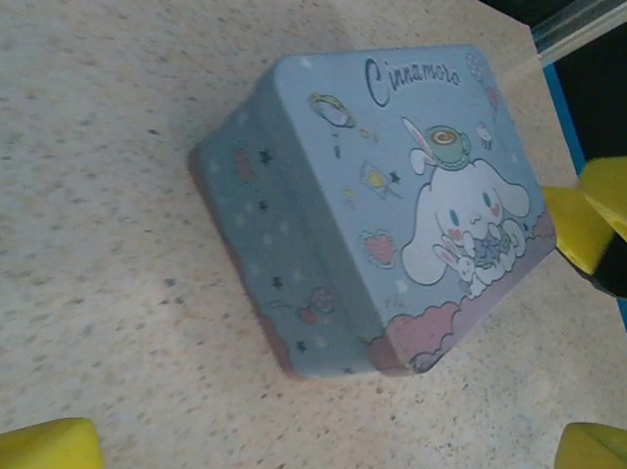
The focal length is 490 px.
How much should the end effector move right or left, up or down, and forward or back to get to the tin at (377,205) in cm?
right 1.9, up 0.8, forward 11.1
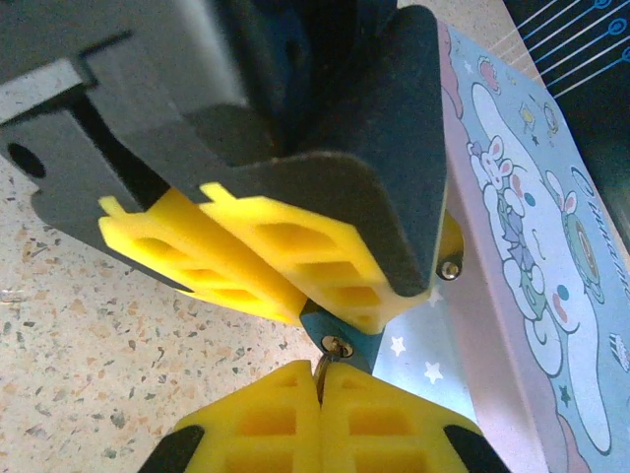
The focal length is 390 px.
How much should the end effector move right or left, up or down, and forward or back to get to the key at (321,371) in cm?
left 0.0, up 0.8, back 0.4
